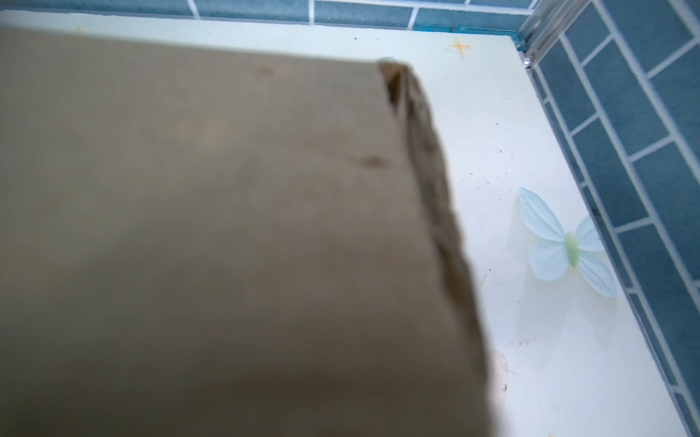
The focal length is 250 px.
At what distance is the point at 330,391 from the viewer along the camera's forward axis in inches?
3.71

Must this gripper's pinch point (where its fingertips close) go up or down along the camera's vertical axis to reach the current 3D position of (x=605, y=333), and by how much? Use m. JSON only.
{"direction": "down", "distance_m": 0.033}

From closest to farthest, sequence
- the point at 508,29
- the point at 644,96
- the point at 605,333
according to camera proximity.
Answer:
the point at 605,333, the point at 644,96, the point at 508,29

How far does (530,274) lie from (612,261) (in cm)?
16.9

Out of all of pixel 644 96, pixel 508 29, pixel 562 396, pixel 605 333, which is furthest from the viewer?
pixel 508 29

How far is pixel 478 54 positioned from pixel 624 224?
0.247m

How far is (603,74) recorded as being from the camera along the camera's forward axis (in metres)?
0.286

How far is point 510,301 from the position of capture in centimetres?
20.6

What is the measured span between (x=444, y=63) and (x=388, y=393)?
1.031 feet

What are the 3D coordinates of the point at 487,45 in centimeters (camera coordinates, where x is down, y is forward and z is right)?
(-21.2, 30.4, 16.3)

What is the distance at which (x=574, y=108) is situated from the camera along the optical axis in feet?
1.050

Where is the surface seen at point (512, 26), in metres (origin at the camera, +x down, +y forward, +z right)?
(-0.262, 0.340, 0.216)

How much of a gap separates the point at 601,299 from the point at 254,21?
0.439 m

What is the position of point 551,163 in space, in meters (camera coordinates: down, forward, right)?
(-0.065, 0.260, 0.206)

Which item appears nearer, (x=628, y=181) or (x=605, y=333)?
(x=605, y=333)

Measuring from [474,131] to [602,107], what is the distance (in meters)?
0.173

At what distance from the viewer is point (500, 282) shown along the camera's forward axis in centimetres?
21.0

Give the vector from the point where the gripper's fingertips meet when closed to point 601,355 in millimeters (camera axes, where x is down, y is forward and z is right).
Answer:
(48, 110, 205)

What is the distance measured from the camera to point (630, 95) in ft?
0.865

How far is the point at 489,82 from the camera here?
285mm

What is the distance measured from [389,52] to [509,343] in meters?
0.292

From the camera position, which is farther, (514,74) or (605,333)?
(514,74)

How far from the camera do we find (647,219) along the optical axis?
10.19 inches

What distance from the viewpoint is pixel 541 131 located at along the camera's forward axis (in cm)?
27.3

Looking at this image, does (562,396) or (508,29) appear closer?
(562,396)

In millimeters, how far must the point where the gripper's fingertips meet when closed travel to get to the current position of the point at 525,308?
182

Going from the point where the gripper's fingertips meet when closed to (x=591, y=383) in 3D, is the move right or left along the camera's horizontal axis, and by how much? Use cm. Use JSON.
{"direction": "right", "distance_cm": 19.0}
